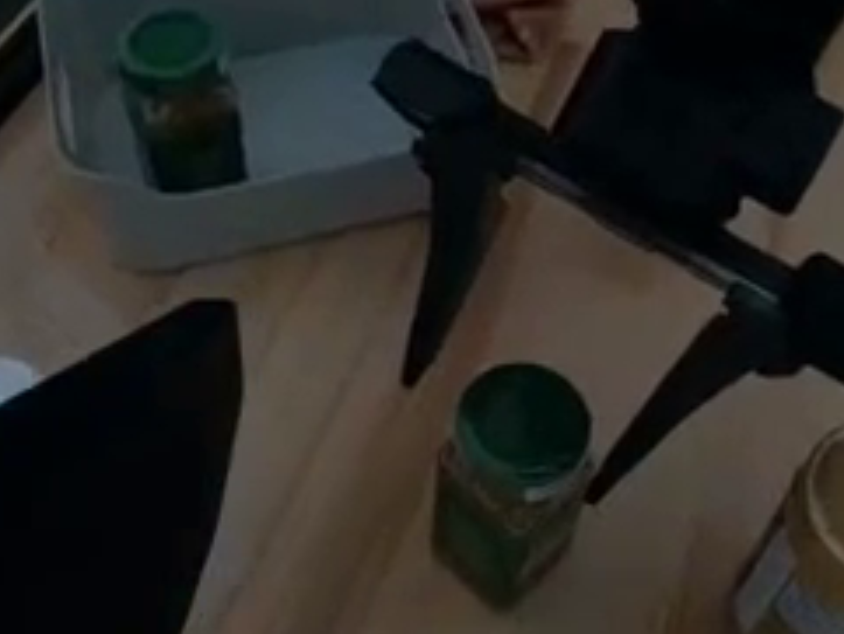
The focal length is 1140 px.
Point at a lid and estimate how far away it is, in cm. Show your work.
Position in the image: (173, 43)
Edges: (120, 47), (222, 47)
Size in pixels = 222 - 120 = 102 px
Actual size ~ 4.2 cm
Depth = focal length * actual size / size in pixels = 1140 * 4.2 / 102 = 46.9 cm
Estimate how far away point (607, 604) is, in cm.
44.2
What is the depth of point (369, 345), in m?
0.51
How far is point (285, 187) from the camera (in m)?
0.50
